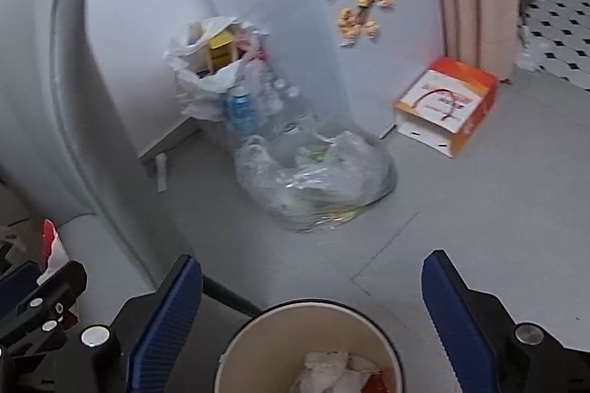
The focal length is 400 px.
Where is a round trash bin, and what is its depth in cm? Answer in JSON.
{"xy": [261, 364], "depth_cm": 53.4}
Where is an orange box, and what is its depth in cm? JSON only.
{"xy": [440, 111], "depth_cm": 105.1}
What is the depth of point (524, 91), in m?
1.149
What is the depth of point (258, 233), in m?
1.075
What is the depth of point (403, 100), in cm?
110.9
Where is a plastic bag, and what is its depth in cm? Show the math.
Pixel: (311, 178)
Edges: (244, 189), (394, 163)
Size in pixels = sqrt((394 - 244)^2 + (189 - 163)^2) = 152 px
True size: about 36.7 cm
Distance = focal length * true size / size in pixels = 400 * 36.7 / 152 = 96.6 cm
